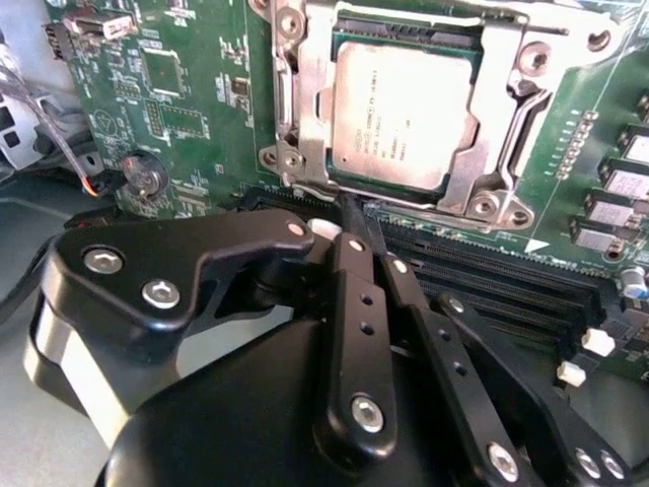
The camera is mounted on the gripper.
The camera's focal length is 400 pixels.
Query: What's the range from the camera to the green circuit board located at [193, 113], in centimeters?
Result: About 16.0 centimeters.
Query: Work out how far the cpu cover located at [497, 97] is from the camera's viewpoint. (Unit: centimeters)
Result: About 11.0 centimeters.
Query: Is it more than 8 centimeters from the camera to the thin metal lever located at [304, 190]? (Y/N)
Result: Y.
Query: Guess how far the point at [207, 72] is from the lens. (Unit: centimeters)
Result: About 14.6 centimeters.
